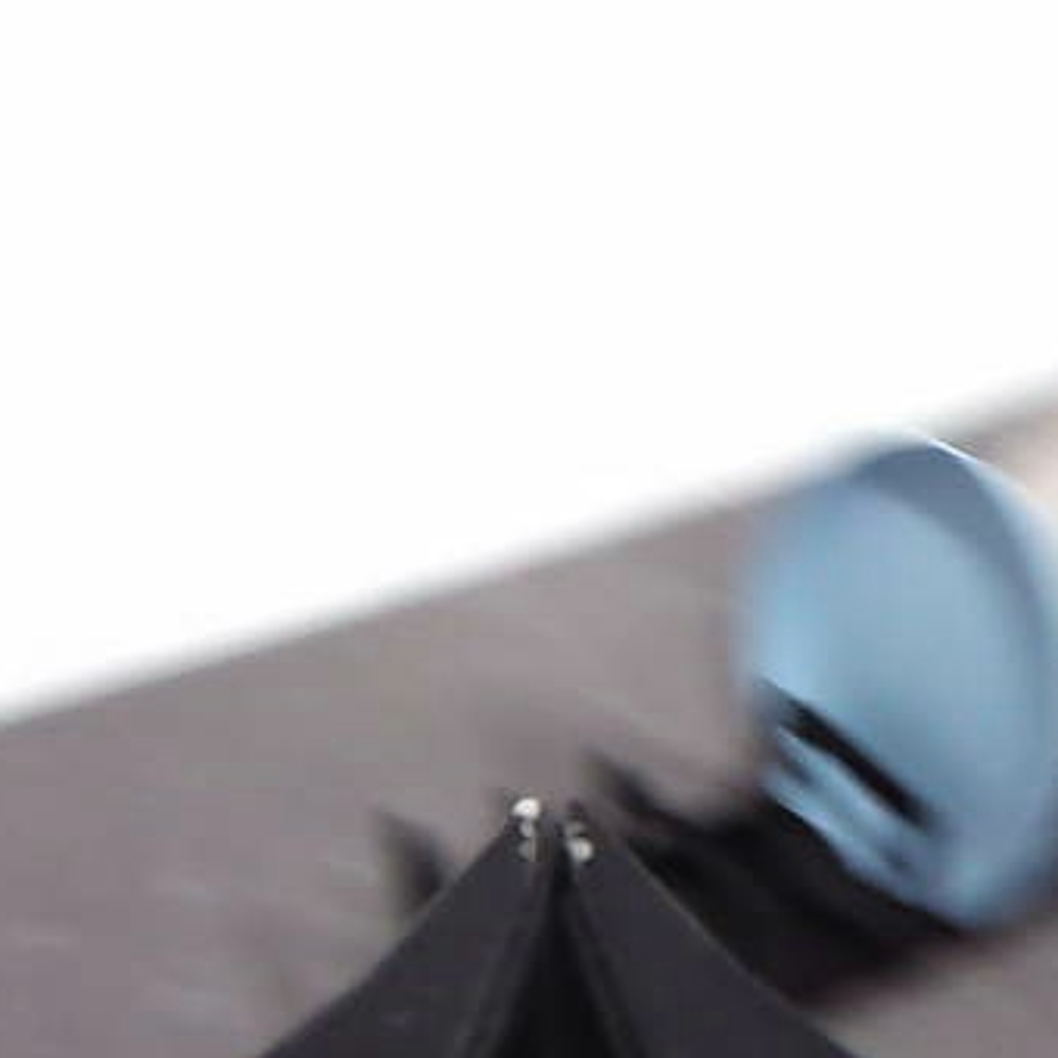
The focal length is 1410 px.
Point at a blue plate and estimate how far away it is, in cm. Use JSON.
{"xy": [907, 655], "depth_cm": 64.1}
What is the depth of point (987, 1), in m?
0.93
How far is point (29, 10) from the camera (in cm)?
69.9
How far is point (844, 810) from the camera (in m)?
0.65
